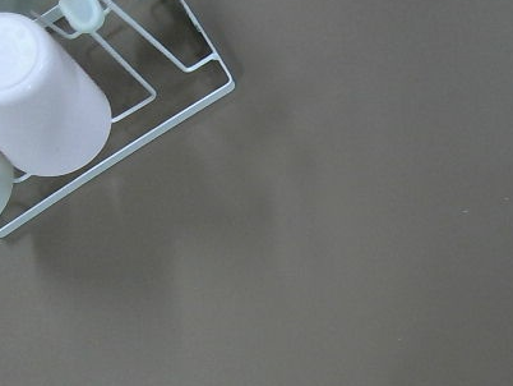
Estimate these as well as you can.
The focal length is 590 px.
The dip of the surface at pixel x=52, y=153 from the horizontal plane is 75 deg.
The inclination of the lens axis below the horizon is 78 deg.
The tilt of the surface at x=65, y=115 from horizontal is 81 deg.
